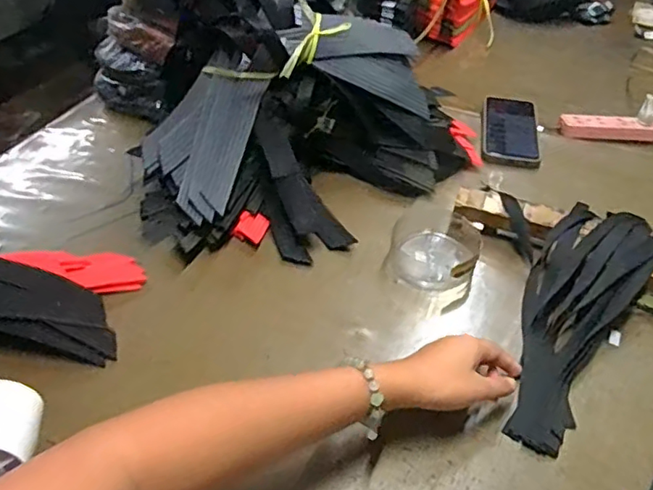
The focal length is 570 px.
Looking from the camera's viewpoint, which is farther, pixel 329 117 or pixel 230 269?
pixel 329 117

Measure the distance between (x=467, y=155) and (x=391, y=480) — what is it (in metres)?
0.449

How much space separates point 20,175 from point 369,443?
60.4cm

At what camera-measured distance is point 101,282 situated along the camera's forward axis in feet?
2.044

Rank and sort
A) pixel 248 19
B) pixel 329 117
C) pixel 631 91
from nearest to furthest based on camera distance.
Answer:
1. pixel 248 19
2. pixel 329 117
3. pixel 631 91

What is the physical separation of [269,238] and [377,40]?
0.277 m

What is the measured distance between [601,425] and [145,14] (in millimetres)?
745

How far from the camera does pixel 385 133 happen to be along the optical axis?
0.716 metres

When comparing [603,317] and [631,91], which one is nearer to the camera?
[603,317]

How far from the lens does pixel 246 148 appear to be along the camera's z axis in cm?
66.8

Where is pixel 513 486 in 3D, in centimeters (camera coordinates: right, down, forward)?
(15.4, 19.9, 46.9)

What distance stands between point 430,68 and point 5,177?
2.374 ft

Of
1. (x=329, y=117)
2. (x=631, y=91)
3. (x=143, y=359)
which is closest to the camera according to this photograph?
(x=143, y=359)

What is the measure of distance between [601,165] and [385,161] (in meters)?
0.323

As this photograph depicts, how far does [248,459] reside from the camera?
36.4cm

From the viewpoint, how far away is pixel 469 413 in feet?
1.676

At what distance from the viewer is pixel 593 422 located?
50.8 centimetres

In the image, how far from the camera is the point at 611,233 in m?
0.618

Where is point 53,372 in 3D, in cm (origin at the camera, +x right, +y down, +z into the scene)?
(-25.9, 12.1, 55.0)

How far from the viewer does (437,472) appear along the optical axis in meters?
0.475

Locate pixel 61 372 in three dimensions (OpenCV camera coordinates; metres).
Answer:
(-0.252, 0.121, 0.551)

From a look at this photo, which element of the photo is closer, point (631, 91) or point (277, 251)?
point (277, 251)

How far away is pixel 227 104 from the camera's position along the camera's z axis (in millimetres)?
643
